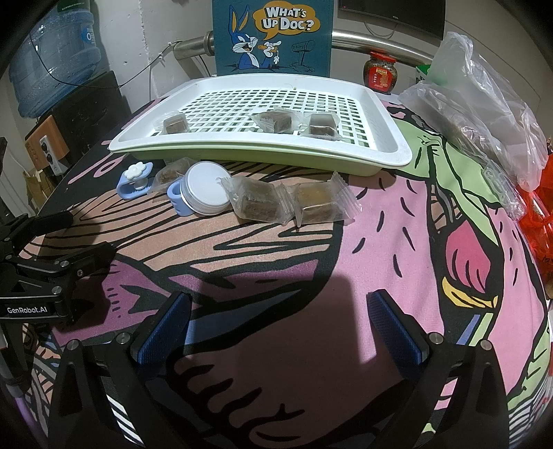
Need depth of the spot at (129, 90) from the camera. Use a full sentence.

The z-distance from the camera to the spot at (129, 90) is 15.0 in.

What's the 3D distance the spot at (187, 280) to the spot at (128, 147)? Use a full sentence.

The straight-line distance between the spot at (187, 280) and the spot at (128, 147) is 6.0 in.

Please report the distance between the lens and the spot at (422, 309). Use a full sentence.

From the viewpoint of this photo, the spot at (422, 309) is 4.0 in away.

what is distance of the spot at (120, 362) to the camera
Use a full sentence.

In this image, the depth of the spot at (120, 362) is roughly 1.9 in.

Give me the direct distance from the spot at (422, 309) to the spot at (348, 394). Use a full sentence.

The spot at (422, 309) and the spot at (348, 394) sit about 2.7 in from each other.

